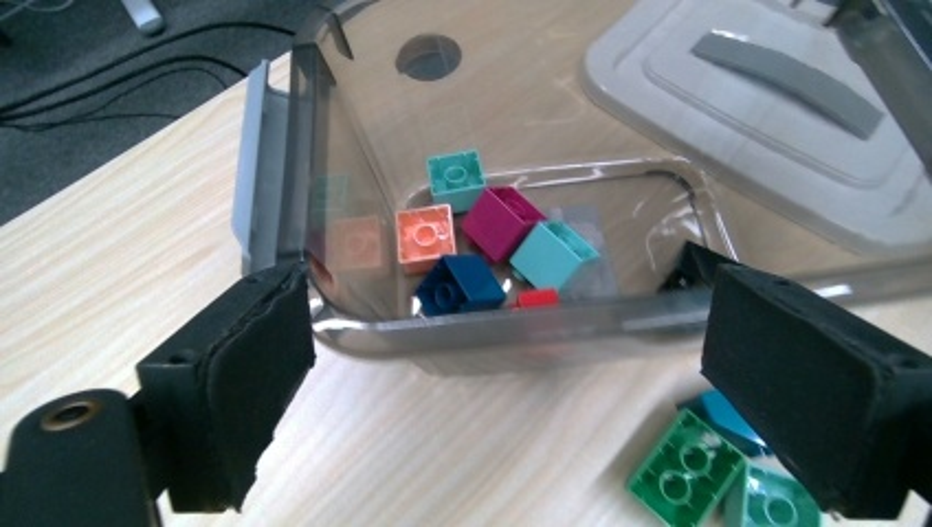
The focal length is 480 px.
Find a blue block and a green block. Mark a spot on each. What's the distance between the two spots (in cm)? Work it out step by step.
Blue block: at (458, 290), depth ≈ 24.4 cm
Green block: at (680, 481), depth ≈ 21.4 cm
Difference across the image ≈ 13.2 cm
Depth difference = 24.4 − 21.4 = 3.0 cm
Distance = √(difference across the image² + depth difference²) = √(13.2² + 3.0²) = 13.5 cm
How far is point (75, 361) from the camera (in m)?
0.273
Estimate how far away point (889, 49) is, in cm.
18.6
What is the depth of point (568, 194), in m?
0.301
